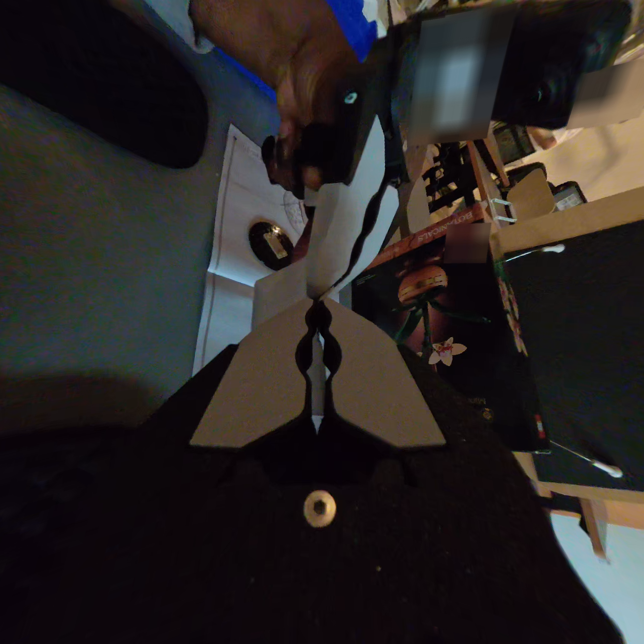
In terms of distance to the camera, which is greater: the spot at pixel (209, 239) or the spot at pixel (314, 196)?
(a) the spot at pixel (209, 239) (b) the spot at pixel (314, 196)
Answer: a
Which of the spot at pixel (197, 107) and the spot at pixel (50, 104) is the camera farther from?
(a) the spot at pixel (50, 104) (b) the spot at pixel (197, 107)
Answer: b
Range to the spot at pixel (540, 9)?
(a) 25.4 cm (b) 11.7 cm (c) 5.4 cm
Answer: b
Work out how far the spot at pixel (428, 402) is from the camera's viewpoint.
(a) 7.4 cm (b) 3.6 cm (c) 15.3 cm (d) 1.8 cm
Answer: a
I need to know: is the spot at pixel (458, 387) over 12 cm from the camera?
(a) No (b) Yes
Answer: b
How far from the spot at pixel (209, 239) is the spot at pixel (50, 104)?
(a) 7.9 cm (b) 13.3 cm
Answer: b
